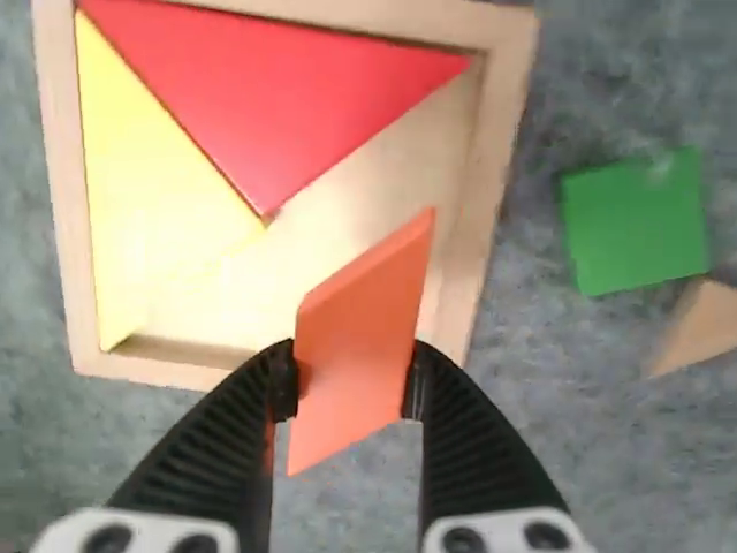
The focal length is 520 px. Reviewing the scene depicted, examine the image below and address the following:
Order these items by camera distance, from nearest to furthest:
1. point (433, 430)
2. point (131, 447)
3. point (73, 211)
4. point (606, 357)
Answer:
point (433, 430), point (73, 211), point (606, 357), point (131, 447)

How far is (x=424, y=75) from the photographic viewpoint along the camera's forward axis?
0.130 meters

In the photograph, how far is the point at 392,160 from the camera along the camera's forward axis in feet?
0.479

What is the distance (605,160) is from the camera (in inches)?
5.70

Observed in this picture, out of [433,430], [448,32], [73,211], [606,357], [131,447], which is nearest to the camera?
[433,430]

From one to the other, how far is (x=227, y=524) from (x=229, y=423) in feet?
0.075

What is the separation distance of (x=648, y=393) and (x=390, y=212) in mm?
106

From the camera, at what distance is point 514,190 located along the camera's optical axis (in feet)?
0.490

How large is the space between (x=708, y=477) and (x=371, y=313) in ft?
0.509

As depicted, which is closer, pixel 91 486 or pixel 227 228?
pixel 227 228

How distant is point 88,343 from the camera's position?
0.163 m

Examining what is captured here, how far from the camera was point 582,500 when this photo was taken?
0.193 m

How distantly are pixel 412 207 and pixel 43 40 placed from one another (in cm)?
10.5

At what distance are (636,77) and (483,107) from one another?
0.042 metres

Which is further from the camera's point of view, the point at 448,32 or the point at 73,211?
the point at 73,211

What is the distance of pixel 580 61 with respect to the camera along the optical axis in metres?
0.136

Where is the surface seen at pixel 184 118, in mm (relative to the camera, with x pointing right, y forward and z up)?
(-51, 136, 41)

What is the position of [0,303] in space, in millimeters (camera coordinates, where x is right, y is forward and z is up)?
(-125, 170, -9)

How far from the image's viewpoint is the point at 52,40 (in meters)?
0.130

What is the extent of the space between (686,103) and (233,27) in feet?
0.389

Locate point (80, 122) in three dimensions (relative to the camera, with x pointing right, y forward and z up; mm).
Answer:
(-79, 137, 41)

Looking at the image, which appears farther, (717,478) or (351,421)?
(717,478)

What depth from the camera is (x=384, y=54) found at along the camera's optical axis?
0.128m
